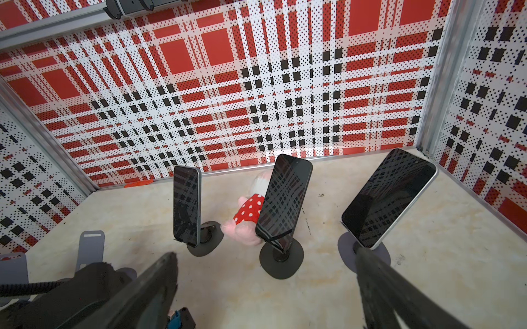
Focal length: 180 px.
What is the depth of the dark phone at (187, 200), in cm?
34.4
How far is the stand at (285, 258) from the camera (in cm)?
34.4
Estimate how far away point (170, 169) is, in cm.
70.8
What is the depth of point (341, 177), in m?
0.50
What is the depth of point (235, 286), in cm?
33.1
